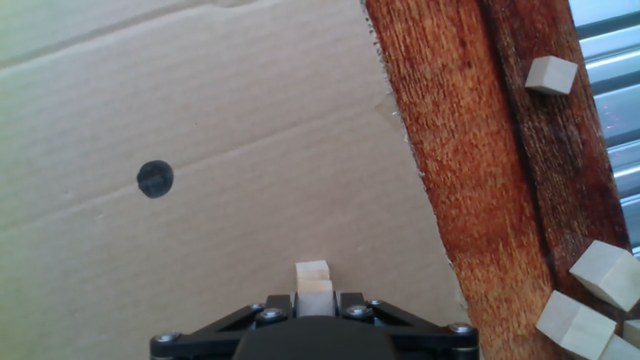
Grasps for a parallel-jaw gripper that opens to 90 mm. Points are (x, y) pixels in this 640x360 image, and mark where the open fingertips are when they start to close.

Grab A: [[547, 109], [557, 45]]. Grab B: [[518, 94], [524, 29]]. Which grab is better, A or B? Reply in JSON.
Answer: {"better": "A", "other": "slips"}

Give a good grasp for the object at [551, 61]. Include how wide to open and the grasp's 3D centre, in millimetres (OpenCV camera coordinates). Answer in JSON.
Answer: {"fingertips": [[518, 69], [577, 85]], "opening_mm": 43, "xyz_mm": [148, -64, 298]}

